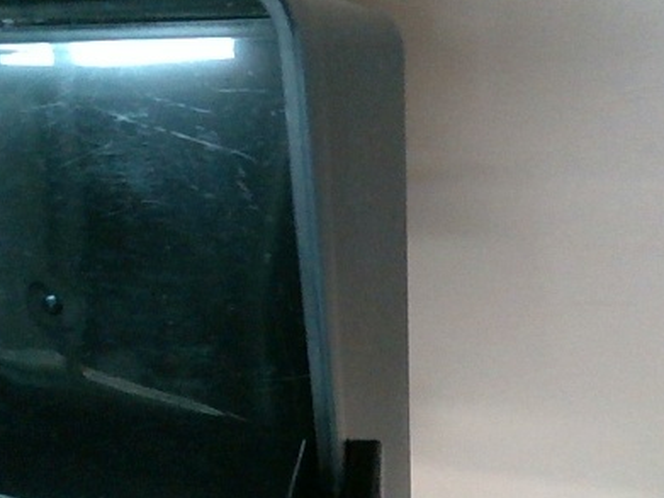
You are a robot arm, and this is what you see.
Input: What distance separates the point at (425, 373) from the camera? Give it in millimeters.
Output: 350 millimetres
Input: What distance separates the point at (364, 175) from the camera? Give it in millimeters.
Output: 146 millimetres
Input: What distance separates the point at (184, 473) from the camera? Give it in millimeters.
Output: 261 millimetres
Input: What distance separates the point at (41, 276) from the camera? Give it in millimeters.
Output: 256 millimetres
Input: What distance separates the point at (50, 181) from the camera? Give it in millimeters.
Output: 242 millimetres
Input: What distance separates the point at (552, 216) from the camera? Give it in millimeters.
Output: 293 millimetres
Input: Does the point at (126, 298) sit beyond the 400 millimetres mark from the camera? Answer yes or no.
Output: no
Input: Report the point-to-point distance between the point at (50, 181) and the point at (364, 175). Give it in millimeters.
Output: 145 millimetres
